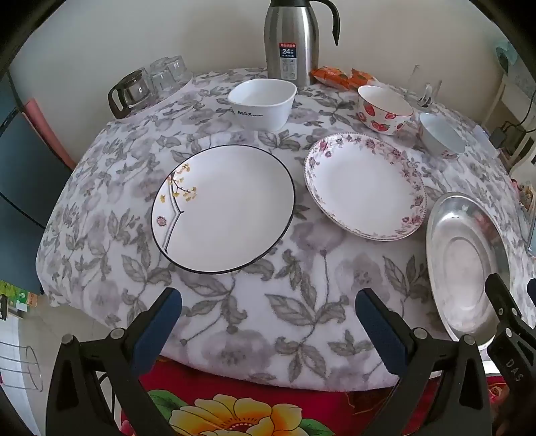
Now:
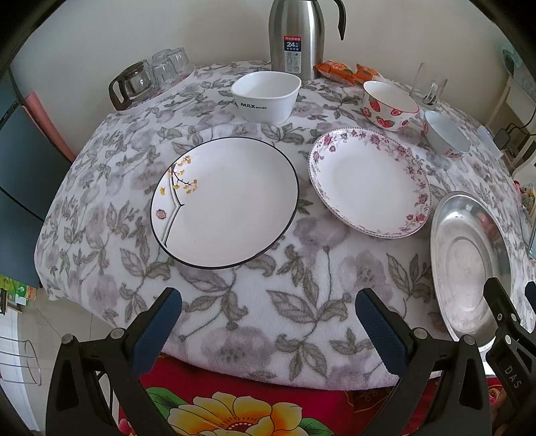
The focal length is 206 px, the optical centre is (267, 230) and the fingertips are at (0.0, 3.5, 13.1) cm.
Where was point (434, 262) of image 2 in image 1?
[430, 263]
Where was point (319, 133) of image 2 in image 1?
[315, 139]
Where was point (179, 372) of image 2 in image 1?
[180, 375]
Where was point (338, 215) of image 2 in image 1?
[334, 219]
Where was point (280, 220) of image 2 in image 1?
[277, 225]
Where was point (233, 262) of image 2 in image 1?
[232, 267]
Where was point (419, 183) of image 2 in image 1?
[414, 186]
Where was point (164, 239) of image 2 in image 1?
[164, 245]
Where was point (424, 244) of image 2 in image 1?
[420, 246]
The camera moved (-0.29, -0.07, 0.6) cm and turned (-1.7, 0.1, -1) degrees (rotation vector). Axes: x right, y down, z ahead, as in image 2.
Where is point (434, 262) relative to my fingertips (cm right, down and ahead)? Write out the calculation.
In image 1: (430, 263)
Lens distortion: too large to triangulate
Depth ≈ 17.0 cm
Right of the camera ≈ 18.4 cm
Down from the camera ≈ 3.5 cm
Offset = (right, down, depth) - fingertips = (18.4, 3.5, 17.0) - (0.0, 3.5, 13.1) = (18.4, 0.0, 3.9) cm
Between the fingers? no
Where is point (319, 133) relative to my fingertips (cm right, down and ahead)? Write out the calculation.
In image 1: (315, 139)
Lens distortion: too large to triangulate
Depth ≈ 29.1 cm
Right of the camera ≈ 8.2 cm
Down from the camera ≈ -15.2 cm
Offset = (right, down, depth) - fingertips = (8.2, -15.2, 29.1) - (0.0, 3.5, 13.1) = (8.2, -18.7, 16.0) cm
Between the fingers? no
